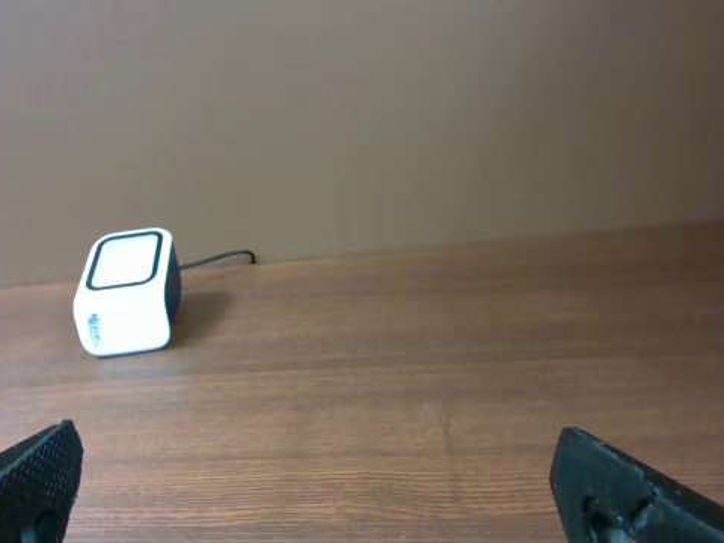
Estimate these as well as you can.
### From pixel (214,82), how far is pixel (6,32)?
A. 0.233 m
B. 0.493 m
A. 0.233 m

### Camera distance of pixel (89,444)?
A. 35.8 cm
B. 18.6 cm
A. 35.8 cm

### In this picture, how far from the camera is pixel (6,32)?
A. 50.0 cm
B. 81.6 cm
A. 50.0 cm

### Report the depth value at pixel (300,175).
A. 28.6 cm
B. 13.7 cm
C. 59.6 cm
C. 59.6 cm

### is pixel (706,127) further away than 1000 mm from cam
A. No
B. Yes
A. No

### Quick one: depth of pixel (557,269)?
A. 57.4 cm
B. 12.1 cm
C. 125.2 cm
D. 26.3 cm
A. 57.4 cm

